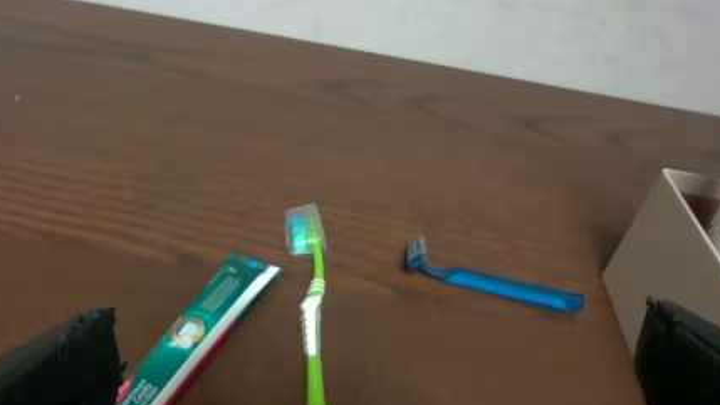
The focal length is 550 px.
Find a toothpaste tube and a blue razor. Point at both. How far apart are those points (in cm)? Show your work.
Toothpaste tube: at (150, 392), depth ≈ 22.6 cm
Blue razor: at (534, 293), depth ≈ 33.1 cm
Gap across the image ≈ 19.3 cm
Depth gap = 33.1 - 22.6 = 10.5 cm
Total distance = sqrt(gap across the image^2 + depth gap^2) = sqrt(19.3^2 + 10.5^2) = 22.0 cm
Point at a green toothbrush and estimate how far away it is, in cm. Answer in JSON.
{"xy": [306, 241], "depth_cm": 33.2}
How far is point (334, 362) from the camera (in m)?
0.278
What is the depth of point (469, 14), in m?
0.587
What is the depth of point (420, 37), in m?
0.604
